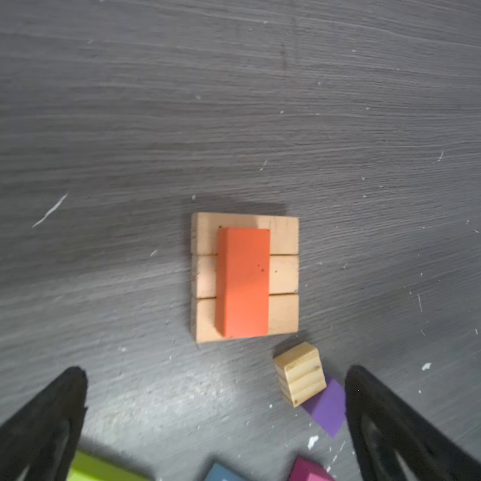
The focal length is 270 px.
(1) From the camera's view, which way should the purple cube at 326,405 not be slid if it is meant to get closer to the orange block at 243,244 sideways: left or right?
Solution: Right.
(2) I want to add a text label beside the purple cube at 326,405 on its side facing the gripper. Should it go to the right or left of the purple cube at 326,405?
Solution: Left.
(3) To back off from the tan cube at 297,364, should the gripper head left or right in the camera's view?
Solution: Left.
